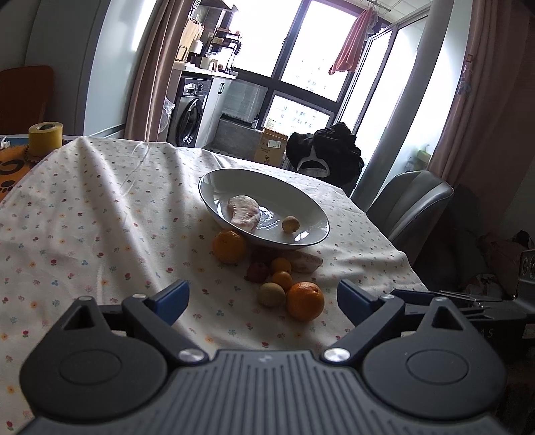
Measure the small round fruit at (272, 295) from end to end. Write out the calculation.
Physical size ≈ 2.9 cm
Endpoints: (257, 295), (285, 295)
Apparent size = 285 - 257 = 28 px
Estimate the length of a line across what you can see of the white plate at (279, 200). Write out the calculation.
Physical size ≈ 20.1 cm
Endpoints: (201, 178), (323, 239)
Apparent size = √((323 - 201)² + (239 - 178)²) = 136 px
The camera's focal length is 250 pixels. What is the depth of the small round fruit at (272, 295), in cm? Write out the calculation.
Depth = focal length · physical size / apparent size = 250 · 2.9 / 28 = 25.9 cm
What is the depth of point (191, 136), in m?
1.99
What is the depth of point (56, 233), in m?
0.21
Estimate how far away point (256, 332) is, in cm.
22.3
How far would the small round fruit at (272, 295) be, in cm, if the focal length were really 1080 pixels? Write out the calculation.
Depth = focal length · physical size / apparent size = 1080 · 2.9 / 28 = 111.9 cm
